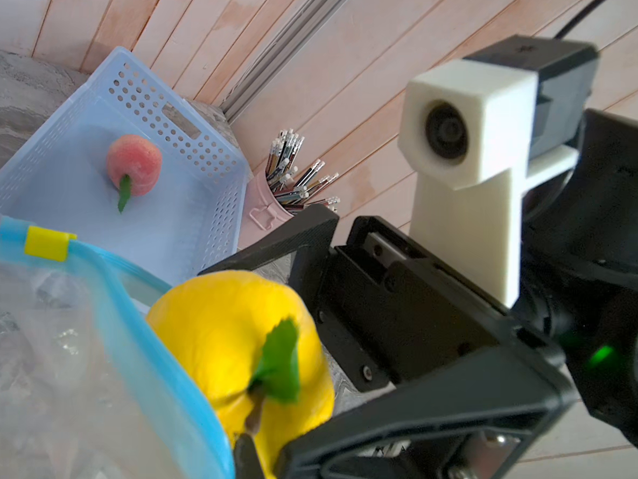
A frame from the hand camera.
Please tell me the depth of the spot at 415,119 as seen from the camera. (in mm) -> approx. 129 mm
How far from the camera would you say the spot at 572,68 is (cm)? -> approx. 11.9 cm
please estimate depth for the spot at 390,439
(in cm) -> approx. 10.7 cm
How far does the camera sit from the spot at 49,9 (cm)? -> approx. 38.4 cm
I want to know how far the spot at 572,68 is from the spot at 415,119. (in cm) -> approx. 3.9 cm
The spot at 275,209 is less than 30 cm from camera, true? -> no
